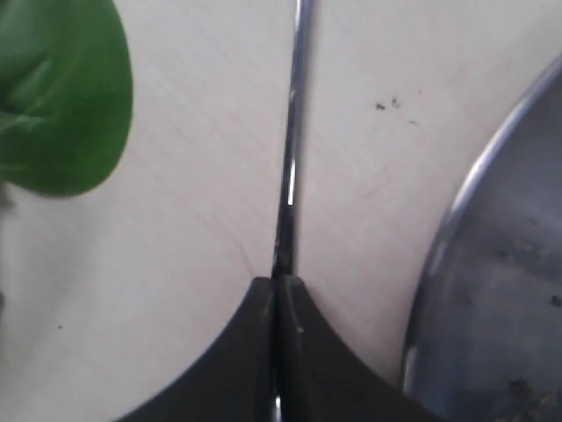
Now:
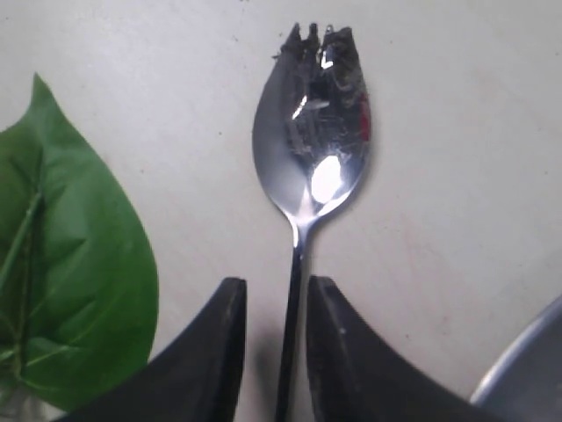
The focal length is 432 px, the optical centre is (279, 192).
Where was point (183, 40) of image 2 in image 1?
out of view
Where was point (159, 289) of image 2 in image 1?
[129, 49]
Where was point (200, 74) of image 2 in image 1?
out of view
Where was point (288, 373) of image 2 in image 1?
[294, 137]
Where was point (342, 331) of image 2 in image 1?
on the gripper
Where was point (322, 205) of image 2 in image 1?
out of view
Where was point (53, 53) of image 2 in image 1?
out of view
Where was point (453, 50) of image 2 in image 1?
out of view
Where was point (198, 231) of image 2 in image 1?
out of view
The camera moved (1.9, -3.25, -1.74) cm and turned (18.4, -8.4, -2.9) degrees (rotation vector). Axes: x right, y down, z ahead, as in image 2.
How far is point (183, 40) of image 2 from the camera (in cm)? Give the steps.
Match in image 1: out of view, so can't triangulate
Depth by eye ≈ 16.2 cm
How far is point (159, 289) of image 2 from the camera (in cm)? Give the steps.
Match in image 1: (129, 49)
Lens distortion: small
With the camera's turn undone = (129, 49) rotated by (-18.4, 8.4, 2.9) degrees = (207, 190)
Shift in y = 190 - 289 = -99 px
Pixels from centre = 190 - 192 = -2 px
Depth = (focal length · move down - pixels from centre · move ahead) / shift = (432 · (-3.25) - (-2) · (-1.74)) / (-99) = (-1404 - 3.48) / (-99) = -1407.48 / (-99) = 14.2 cm
